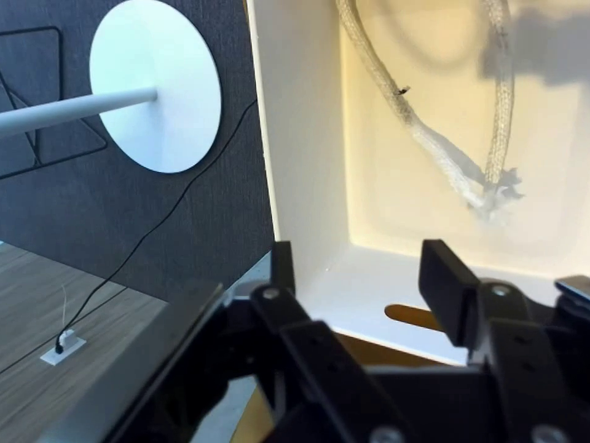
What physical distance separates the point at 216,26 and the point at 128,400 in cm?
145.3

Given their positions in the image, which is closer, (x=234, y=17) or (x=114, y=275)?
(x=234, y=17)

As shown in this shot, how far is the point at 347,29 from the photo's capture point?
48.8 centimetres

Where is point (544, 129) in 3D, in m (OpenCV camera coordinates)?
(0.238, -0.088, 0.439)

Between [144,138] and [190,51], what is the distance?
0.399 metres

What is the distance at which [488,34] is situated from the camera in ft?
1.413

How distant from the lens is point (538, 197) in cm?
46.5

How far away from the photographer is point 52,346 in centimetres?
167.1

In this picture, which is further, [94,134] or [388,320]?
[94,134]

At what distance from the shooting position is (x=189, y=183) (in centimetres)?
165.8

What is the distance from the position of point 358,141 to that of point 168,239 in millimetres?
1417

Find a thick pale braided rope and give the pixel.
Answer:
(380,67)

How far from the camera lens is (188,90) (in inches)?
59.04

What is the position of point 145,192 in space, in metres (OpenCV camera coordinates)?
(-0.594, -0.117, 1.777)

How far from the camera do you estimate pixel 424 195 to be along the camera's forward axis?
0.520 meters

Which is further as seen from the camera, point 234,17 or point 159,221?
point 159,221

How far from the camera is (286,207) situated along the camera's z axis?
44.5 centimetres

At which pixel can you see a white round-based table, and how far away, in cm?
(159, 79), 153.5 cm

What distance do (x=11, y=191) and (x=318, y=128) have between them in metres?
2.270
